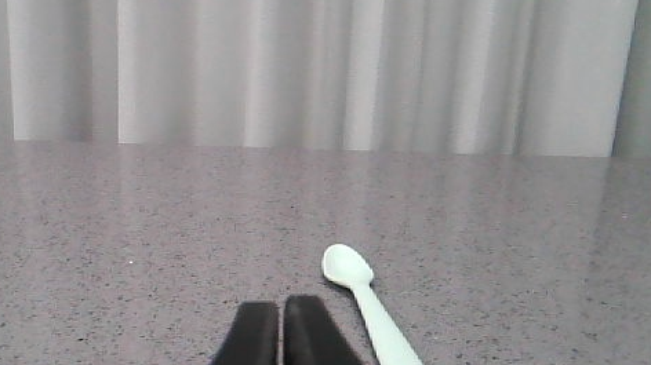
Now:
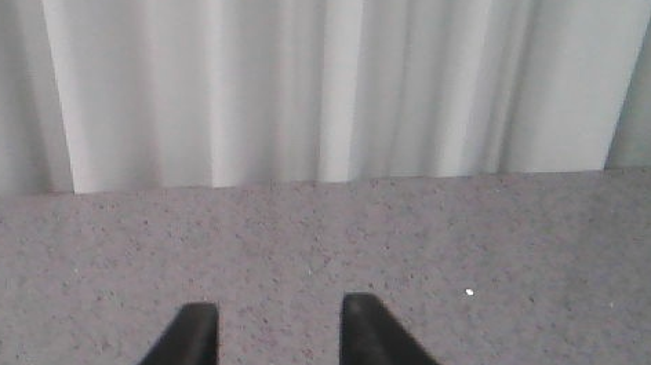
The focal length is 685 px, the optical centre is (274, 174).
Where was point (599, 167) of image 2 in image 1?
[606, 155]
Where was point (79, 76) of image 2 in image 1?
[138, 24]
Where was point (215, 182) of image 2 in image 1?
[247, 142]
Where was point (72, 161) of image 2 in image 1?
[120, 105]
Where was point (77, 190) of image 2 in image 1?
[121, 140]
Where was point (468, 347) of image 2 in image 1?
[485, 229]
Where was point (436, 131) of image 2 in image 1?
[452, 109]
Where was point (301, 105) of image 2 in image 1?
[330, 80]
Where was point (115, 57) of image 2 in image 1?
[170, 17]
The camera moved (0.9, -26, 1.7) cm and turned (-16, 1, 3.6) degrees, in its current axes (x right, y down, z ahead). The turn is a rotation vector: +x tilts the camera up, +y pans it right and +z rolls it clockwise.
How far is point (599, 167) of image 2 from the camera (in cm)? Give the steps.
In image 1: (606, 155)
Lens distortion: small
With the camera's turn undone = (606, 155) rotated by (16, -1, -3.6) degrees = (600, -64)
Disparity in y = -64 − 167 = -231 px
Pixels from centre = -64 − 174 = -238 px
Depth = (focal length × move down − pixels from centre × move ahead) / disparity = (685 × (-26) − (-238) × 1.7) / (-231) = (-17810 − (-404.6)) / (-231) = -17405.4 / (-231) = 75.3 cm
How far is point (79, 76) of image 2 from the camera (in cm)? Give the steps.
In image 1: (138, 24)
Lens distortion: small
With the camera's turn undone = (138, 24) rotated by (16, -1, -3.6) degrees = (93, -186)
Disparity in y = -186 − 76 = -262 px
Pixels from centre = -186 − 174 = -360 px
Depth = (focal length × move down − pixels from centre × move ahead) / disparity = (685 × (-26) − (-360) × 1.7) / (-262) = (-17810 − (-612)) / (-262) = -17198 / (-262) = 65.6 cm
